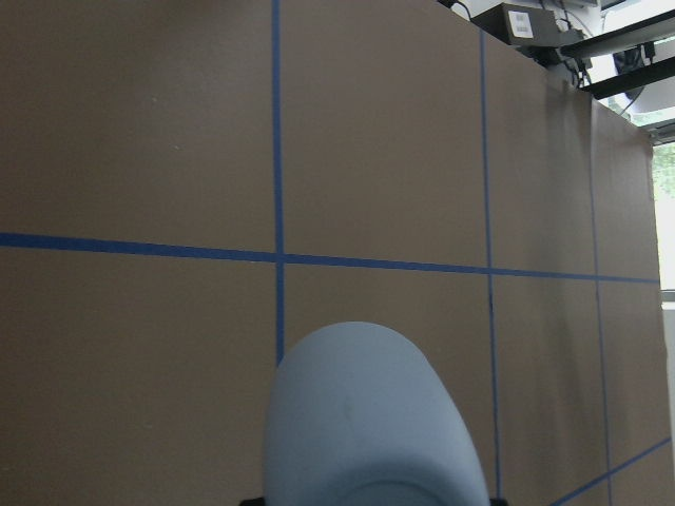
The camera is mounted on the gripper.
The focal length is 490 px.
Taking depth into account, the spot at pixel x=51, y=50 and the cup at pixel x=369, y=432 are 41.2cm apart.
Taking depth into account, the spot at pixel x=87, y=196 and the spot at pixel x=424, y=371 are 34.5cm apart.
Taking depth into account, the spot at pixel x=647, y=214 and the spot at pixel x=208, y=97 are 114.0cm apart.
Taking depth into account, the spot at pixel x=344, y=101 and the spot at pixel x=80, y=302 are 36.8cm apart.
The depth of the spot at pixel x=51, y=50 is 39.4cm.
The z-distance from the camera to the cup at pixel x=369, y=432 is 14.1cm.
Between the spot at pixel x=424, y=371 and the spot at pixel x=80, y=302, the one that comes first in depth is the spot at pixel x=424, y=371.
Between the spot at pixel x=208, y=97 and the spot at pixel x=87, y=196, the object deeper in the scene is the spot at pixel x=208, y=97.
